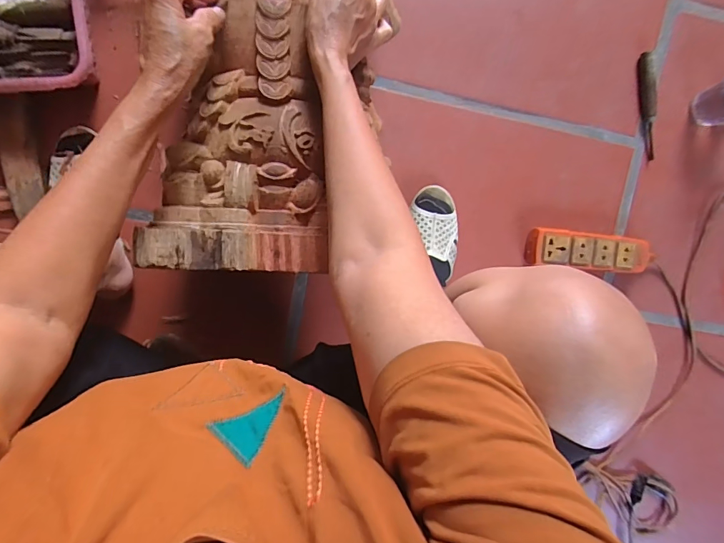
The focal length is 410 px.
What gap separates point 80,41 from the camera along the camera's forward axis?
513mm

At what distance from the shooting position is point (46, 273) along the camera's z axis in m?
0.312

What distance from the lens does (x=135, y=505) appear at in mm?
222

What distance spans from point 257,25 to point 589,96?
0.554 metres

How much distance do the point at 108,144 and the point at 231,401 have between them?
23.6 centimetres

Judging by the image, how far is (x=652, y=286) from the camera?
73.8 centimetres

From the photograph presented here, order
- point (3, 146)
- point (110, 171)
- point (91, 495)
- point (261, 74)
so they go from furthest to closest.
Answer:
point (3, 146) → point (261, 74) → point (110, 171) → point (91, 495)

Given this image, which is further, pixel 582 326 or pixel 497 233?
pixel 497 233

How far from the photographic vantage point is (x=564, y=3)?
66.2 centimetres

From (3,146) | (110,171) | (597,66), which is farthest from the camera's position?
(597,66)

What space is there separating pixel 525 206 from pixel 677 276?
0.313m

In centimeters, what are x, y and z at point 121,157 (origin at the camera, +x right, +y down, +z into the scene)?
(-20.4, -9.6, 34.8)

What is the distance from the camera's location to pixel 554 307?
0.771 ft

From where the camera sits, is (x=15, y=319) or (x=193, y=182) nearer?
(x=15, y=319)

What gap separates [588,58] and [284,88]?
1.744 feet

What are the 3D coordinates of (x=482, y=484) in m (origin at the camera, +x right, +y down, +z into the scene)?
(0.051, 0.091, 0.177)

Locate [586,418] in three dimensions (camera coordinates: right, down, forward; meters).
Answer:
(0.121, 0.079, 0.223)

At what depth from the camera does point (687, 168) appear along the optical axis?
726 mm

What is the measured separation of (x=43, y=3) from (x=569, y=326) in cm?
70.8

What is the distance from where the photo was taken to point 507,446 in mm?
187

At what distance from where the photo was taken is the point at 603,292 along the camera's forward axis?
0.249 m

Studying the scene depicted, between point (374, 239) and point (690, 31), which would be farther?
point (690, 31)

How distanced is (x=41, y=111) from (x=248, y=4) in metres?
0.359
